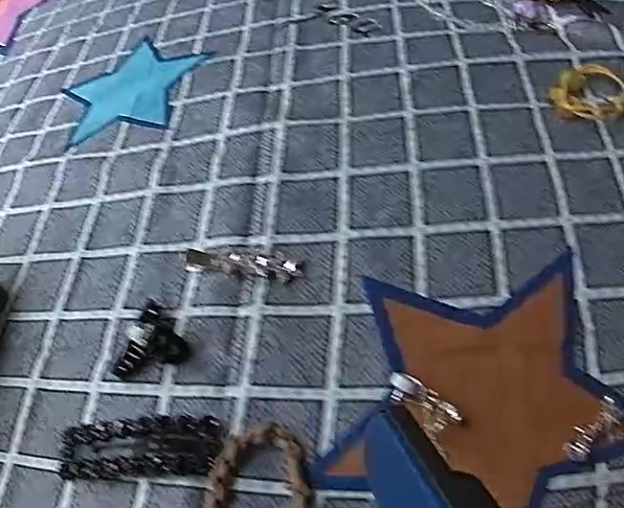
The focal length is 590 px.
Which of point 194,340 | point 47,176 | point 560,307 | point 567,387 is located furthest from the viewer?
point 47,176

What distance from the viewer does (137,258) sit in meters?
0.33

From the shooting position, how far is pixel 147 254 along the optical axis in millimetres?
324

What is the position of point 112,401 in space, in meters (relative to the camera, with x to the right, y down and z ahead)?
(-0.096, 0.073, 0.272)

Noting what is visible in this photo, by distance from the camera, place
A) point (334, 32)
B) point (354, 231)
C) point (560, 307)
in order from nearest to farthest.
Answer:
point (560, 307)
point (354, 231)
point (334, 32)

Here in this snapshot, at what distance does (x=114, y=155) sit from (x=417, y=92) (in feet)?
0.68

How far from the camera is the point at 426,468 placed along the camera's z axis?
3.75 inches

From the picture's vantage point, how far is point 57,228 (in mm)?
354

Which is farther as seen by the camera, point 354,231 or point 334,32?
point 334,32

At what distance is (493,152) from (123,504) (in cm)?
26.4

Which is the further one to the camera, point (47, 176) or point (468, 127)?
point (47, 176)

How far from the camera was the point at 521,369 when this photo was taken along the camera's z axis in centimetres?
24.6

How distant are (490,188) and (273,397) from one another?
0.16 m

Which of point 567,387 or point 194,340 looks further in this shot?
point 194,340

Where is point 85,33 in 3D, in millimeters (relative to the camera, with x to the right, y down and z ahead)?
(-210, -217, 512)

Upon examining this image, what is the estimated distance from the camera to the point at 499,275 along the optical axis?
0.28 metres

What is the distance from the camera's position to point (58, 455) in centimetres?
25.8

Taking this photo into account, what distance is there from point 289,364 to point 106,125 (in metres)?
0.25

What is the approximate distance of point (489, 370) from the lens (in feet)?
0.81

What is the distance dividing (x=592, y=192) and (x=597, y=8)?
18.9 cm

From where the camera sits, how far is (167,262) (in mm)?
319

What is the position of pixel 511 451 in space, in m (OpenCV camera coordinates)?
(0.086, 0.079, 0.226)

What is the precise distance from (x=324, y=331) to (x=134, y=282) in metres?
0.11
